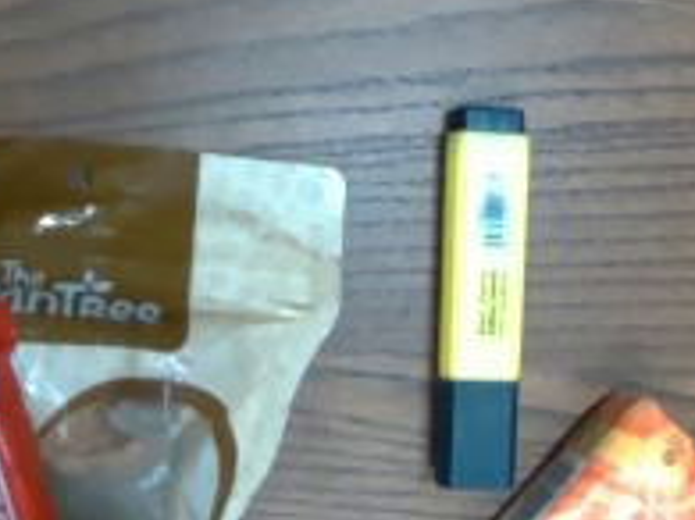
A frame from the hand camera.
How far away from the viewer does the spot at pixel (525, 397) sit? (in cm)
36.9 centimetres
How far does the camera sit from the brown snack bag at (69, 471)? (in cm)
32.1 centimetres
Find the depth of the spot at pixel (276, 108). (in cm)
35.3 centimetres
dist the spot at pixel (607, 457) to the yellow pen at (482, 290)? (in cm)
6.2 centimetres
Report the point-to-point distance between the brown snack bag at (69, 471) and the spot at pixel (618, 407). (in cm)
16.6 centimetres
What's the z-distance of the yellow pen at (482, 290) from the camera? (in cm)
35.0 centimetres
